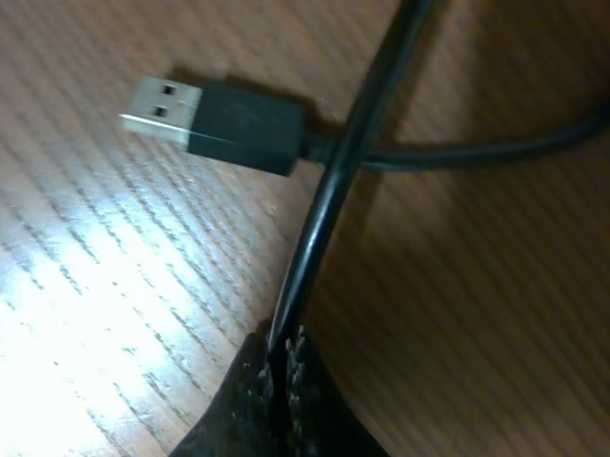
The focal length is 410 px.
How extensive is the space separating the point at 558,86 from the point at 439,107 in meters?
0.03

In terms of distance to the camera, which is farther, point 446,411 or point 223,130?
point 446,411

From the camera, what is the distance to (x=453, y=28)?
0.09 metres

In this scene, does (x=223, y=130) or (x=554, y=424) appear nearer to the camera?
(x=223, y=130)

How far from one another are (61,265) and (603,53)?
0.417 feet

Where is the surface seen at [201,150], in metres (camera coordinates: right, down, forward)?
(-0.021, -0.016, 0.083)

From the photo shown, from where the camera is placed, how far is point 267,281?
0.313 ft

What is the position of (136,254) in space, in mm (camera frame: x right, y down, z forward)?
(-39, 6, 93)

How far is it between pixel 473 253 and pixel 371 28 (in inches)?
2.12

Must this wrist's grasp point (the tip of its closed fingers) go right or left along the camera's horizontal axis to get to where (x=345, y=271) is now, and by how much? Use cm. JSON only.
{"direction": "right", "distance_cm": 1.7}

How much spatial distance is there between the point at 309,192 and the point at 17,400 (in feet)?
0.30

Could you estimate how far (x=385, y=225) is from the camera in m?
0.09

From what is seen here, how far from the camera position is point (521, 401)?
103 millimetres

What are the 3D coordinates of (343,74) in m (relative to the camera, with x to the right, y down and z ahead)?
(0.008, -0.033, 0.088)

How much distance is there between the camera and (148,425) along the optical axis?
10.1 centimetres

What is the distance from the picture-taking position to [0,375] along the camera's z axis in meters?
0.10

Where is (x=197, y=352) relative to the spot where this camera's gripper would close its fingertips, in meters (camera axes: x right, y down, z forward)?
(-0.017, -0.004, 0.003)

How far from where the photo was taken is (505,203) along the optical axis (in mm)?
95

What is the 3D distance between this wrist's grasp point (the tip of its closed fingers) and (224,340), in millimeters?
13

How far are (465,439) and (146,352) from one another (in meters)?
0.08

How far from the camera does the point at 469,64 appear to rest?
8.9 cm

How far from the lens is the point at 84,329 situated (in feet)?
0.31
